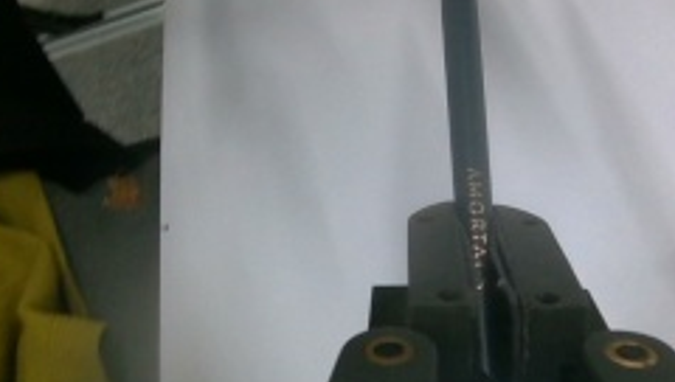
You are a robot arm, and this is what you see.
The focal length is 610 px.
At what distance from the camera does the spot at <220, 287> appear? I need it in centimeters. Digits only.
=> 20.7
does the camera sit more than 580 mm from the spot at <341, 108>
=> no
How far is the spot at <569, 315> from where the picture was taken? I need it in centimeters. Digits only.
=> 6.9
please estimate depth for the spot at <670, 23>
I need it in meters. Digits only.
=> 0.210
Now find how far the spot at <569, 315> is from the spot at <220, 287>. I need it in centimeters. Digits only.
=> 15.3
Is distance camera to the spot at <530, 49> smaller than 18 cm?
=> no
